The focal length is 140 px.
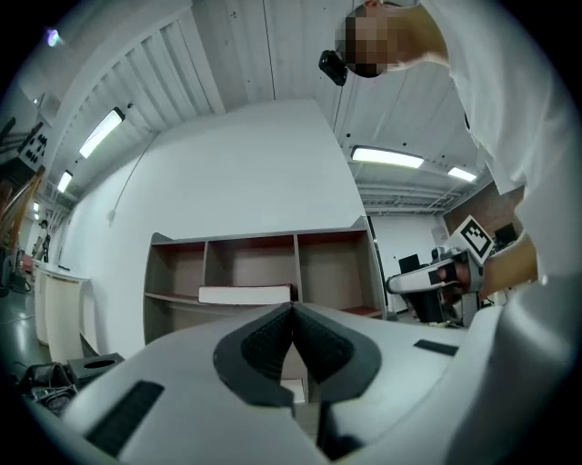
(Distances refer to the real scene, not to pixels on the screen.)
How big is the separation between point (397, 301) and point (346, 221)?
3.135 m

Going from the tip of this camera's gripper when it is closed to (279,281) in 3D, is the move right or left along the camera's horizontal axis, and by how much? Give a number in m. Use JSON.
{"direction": "left", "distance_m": 0.051}

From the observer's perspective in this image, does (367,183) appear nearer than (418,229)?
Yes

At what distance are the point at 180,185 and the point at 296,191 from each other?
79.5 cm

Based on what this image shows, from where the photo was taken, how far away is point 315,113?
97.9 centimetres

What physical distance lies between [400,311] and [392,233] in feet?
6.118

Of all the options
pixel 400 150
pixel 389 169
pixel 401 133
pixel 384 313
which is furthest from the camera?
pixel 389 169

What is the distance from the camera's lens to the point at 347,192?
672mm

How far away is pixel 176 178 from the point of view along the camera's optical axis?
79.0cm

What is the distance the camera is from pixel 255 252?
1.847ft

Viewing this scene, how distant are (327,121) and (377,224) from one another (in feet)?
9.002

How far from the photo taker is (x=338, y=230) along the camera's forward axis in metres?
0.452

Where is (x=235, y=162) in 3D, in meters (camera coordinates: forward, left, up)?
(0.789, 0.351, 0.463)

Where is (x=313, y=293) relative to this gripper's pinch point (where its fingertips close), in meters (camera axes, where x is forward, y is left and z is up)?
(0.392, -0.080, -0.180)

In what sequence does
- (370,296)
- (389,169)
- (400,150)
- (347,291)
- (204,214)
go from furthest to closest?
(389,169) → (400,150) → (204,214) → (347,291) → (370,296)

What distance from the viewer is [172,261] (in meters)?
0.557

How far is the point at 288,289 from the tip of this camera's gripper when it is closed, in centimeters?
25.6

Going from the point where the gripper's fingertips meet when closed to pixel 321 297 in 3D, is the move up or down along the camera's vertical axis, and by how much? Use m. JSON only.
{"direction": "down", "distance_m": 0.195}

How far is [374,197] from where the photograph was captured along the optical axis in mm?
2839

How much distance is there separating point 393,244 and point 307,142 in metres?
3.354

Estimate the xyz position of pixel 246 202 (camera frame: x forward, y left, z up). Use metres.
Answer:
(0.677, 0.225, 0.159)

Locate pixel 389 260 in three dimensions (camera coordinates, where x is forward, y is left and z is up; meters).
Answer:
(2.822, -2.358, -0.633)

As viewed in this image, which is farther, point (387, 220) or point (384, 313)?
point (387, 220)

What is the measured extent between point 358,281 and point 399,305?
121.92 inches

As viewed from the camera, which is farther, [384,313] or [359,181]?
[359,181]

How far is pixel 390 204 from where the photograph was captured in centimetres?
304.1

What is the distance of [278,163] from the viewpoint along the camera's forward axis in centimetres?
76.1
